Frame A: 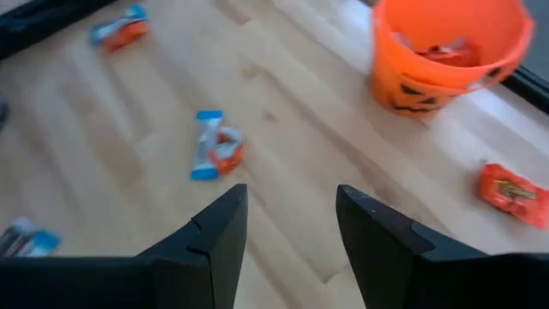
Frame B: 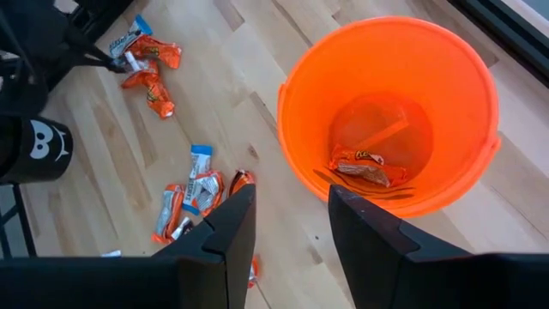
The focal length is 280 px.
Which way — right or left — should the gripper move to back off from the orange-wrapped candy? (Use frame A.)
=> left
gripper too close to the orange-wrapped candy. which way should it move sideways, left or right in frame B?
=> right
